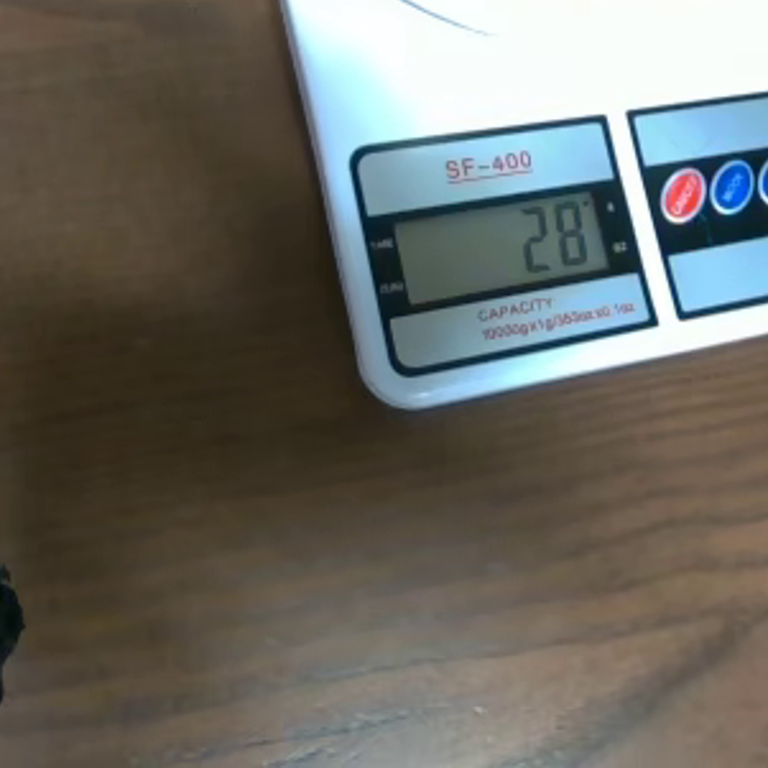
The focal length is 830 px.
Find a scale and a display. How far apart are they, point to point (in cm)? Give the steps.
Scale: pixel (605, 192), depth ~ 20.8 cm
Display: pixel (521, 243), depth ~ 20.2 cm
Offset across the image ~ 2.6 cm
Depth offset = 20.8 - 20.2 = 0.6 cm
Straight-line distance = sqrt(offset across the image**2 + depth offset**2) = sqrt(2.6**2 + 0.6**2) = 2.7 cm
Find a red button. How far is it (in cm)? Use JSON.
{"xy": [687, 184], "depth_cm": 21.3}
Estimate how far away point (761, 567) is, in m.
0.206
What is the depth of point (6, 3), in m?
0.216
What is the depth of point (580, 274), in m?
0.204
